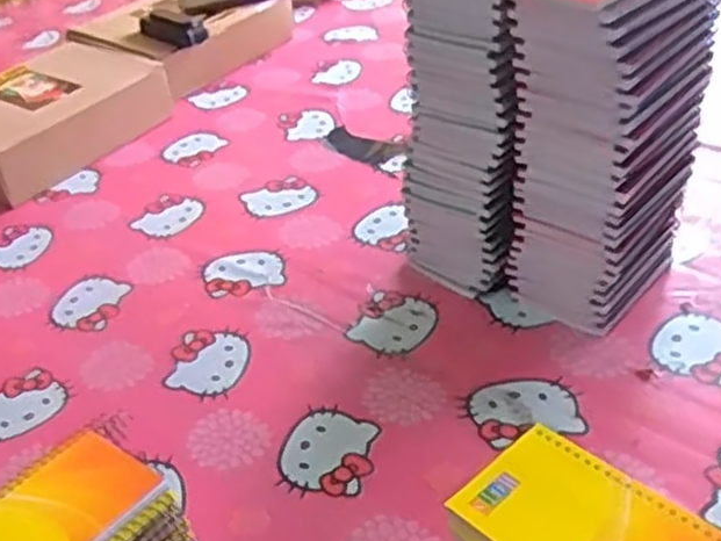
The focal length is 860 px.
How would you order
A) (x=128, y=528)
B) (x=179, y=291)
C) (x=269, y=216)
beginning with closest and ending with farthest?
(x=128, y=528)
(x=179, y=291)
(x=269, y=216)

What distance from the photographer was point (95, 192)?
1.029 m

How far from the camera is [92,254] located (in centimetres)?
90.7

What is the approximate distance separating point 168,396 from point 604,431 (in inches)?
13.81

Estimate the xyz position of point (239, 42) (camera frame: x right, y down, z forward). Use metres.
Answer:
(-0.181, -0.335, 1.280)

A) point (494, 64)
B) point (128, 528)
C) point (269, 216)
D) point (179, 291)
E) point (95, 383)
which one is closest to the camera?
point (128, 528)

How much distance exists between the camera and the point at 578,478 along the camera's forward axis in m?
0.462

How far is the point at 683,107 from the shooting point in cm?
66.6

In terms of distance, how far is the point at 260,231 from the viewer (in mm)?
913

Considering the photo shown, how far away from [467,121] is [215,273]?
1.005 ft

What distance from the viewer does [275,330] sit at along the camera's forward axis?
771 mm

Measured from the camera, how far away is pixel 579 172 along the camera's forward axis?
0.657 m

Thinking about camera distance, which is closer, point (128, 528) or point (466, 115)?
point (128, 528)

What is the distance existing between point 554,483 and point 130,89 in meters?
0.822

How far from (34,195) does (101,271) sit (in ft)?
0.695

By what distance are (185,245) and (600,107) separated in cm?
48.1

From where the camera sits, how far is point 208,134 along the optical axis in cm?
111.2

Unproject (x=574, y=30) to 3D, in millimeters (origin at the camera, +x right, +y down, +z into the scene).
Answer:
(141, -158, 592)

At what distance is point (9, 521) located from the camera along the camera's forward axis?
48.9 cm

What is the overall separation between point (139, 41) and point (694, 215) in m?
0.795

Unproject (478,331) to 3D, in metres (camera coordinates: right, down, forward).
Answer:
(0.101, 0.054, 0.749)

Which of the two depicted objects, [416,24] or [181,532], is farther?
[416,24]

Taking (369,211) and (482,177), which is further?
(369,211)
